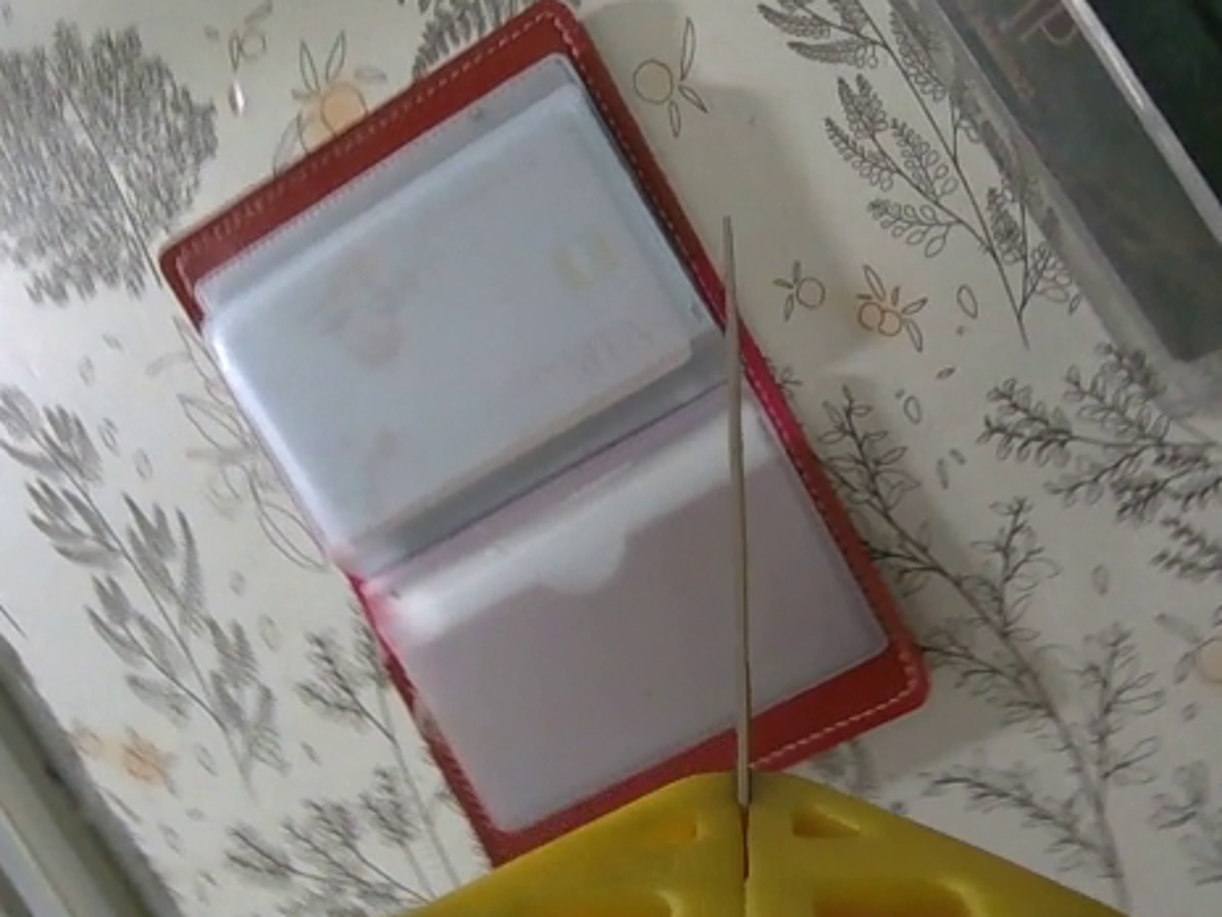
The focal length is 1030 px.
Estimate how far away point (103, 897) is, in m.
0.25
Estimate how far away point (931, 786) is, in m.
0.21
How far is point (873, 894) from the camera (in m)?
0.07
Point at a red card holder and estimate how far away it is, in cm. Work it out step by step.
Location: (655, 463)
Endpoints: (331, 553), (716, 338)
Size in pixels = sqrt((716 - 331)^2 + (553 - 338)^2) = 441 px
Physical size ≈ 9.3 cm
Depth = focal length * physical size / size in pixels = 1030 * 9.3 / 441 = 21.7 cm
